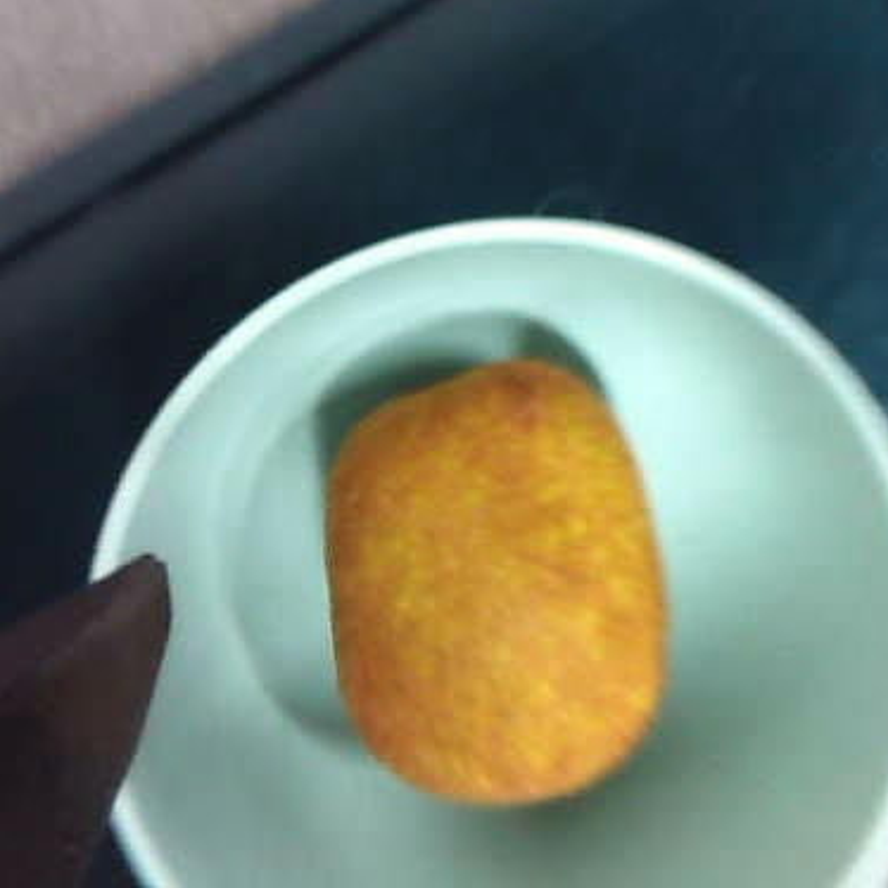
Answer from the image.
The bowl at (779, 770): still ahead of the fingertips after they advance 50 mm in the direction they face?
No.
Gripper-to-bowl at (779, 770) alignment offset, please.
Right: 37 mm and down: 59 mm.
